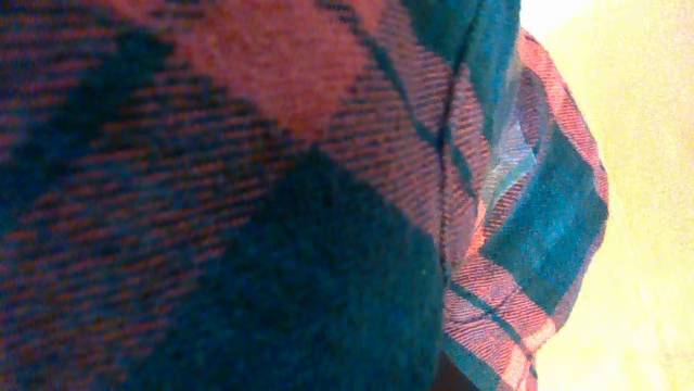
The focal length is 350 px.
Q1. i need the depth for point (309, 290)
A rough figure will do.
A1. About 0.06 metres.

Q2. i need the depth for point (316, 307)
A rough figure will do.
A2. About 0.06 metres.

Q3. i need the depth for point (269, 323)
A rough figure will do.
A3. About 0.05 metres.

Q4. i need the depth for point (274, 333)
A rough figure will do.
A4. About 0.05 metres.

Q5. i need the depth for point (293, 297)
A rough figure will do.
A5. About 0.06 metres.

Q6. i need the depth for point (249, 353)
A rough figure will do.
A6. About 0.05 metres.

